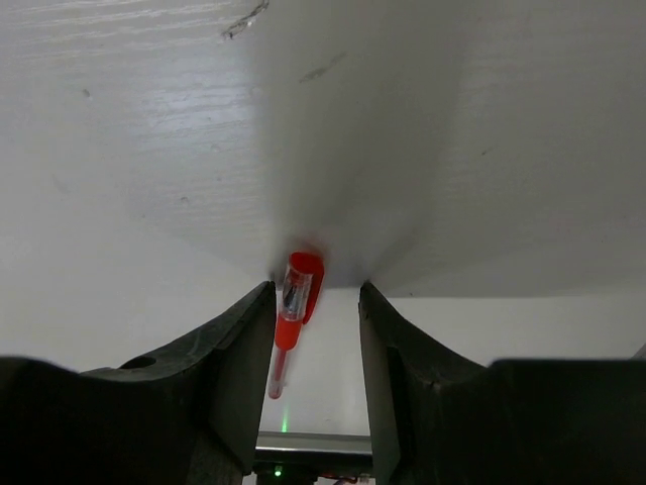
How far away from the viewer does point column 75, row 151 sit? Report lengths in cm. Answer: 10.4cm.
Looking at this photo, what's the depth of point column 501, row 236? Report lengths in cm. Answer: 11.8cm.
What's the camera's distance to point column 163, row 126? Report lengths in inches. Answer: 3.8in.
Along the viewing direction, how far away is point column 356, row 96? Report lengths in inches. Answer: 3.3in.
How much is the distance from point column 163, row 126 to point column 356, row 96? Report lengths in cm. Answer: 4.8cm.
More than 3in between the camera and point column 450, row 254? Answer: Yes.
